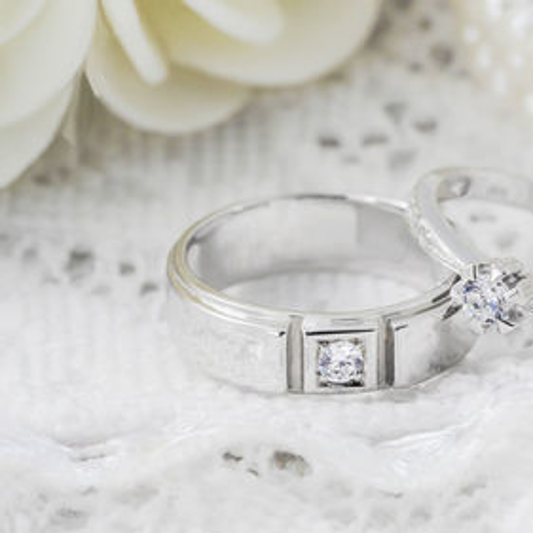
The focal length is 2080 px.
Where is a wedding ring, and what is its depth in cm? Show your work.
Location: (304, 304)
Endpoints: (167, 274), (475, 338)
Size in pixels = √((475 − 167)² + (338 − 274)²) = 315 px
Actual size ≈ 2.1 cm
Depth = focal length × actual size ÷ size in pixels = 2080 × 2.1 ÷ 315 = 13.9 cm
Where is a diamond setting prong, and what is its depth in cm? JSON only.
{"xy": [494, 294], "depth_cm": 13.7}
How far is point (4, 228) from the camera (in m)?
0.150
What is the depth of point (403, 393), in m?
0.139
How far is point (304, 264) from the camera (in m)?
0.161
